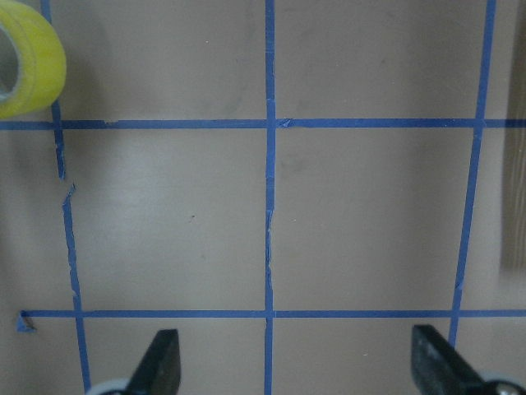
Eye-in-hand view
### As seen by the hand camera, should the hand move up or down to line up on the tape at column 39, row 62?
[a] up
[b] down
a

### Along the approach axis only, how far from the fingertips to the tape at column 39, row 62?
[a] 8 inches
[b] 6 inches
a

### The tape at column 39, row 62: left or right of the hand?
[a] left
[b] right
a

